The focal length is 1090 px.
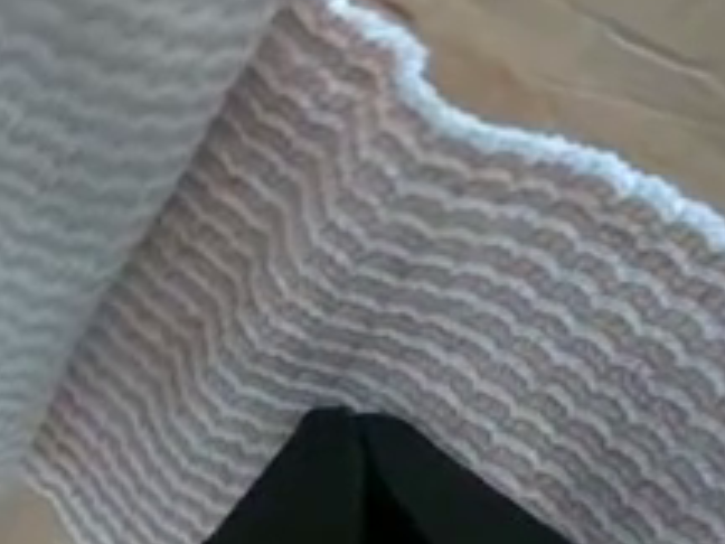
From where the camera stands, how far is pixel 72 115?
3.83 inches

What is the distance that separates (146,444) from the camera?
11.8 cm

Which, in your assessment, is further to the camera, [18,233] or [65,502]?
[65,502]

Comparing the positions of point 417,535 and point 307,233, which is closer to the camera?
point 417,535

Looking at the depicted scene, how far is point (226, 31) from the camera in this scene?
9.7cm

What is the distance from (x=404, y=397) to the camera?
104mm

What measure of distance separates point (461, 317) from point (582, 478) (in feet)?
0.058

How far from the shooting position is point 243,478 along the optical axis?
114 millimetres

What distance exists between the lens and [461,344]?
100 mm

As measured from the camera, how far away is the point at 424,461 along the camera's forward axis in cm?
9.4

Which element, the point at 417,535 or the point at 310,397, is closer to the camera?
the point at 417,535

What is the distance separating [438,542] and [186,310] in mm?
43

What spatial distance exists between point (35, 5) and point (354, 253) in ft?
0.117

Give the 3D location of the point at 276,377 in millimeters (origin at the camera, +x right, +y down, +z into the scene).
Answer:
(-9, 11, 109)

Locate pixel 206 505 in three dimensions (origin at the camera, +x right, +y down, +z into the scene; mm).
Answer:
(-17, 25, 116)

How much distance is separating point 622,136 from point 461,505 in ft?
0.111

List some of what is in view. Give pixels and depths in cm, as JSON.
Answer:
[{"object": "flat strip", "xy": [578, 384], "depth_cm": 9.6}]

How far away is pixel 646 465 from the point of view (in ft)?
0.312
